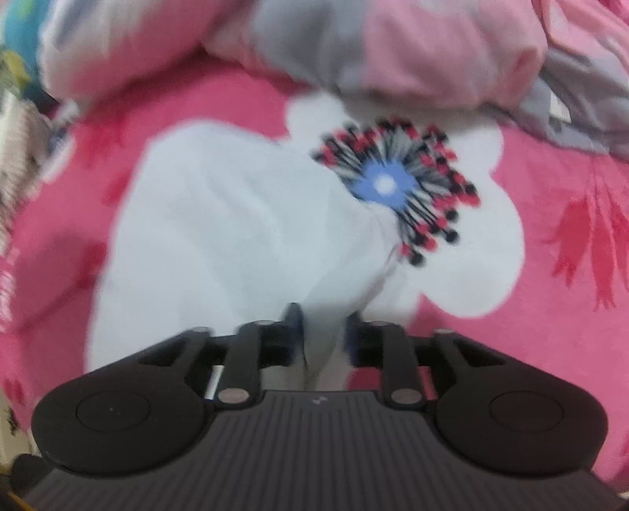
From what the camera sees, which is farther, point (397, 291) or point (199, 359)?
point (397, 291)

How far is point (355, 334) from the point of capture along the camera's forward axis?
0.319 feet

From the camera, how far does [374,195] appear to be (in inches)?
8.52

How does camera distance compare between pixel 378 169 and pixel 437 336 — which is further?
pixel 378 169

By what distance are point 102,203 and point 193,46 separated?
0.218 m

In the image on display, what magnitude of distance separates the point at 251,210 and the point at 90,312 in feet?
0.610

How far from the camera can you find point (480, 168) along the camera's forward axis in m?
0.208

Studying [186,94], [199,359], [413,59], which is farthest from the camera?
[186,94]

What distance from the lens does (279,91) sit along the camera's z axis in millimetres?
285

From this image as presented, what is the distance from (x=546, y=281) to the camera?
6.80 inches

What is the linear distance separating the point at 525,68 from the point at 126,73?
408 mm

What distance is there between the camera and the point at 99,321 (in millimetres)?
205

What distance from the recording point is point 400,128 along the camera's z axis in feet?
0.764

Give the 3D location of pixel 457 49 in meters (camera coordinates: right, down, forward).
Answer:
(0.094, -0.133, 0.151)

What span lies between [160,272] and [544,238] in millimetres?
297

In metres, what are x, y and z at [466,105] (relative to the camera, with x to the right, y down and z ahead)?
(0.122, -0.114, 0.199)

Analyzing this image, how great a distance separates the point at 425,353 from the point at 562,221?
0.201m

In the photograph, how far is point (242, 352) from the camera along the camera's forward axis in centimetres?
7.7

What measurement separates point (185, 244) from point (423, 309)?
0.174m

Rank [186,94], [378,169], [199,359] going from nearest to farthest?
[199,359] < [378,169] < [186,94]

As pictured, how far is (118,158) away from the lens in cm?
31.5

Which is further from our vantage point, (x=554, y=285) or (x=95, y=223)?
(x=95, y=223)

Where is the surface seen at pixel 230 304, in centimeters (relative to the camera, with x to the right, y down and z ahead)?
(-5.5, 3.7, 18.2)
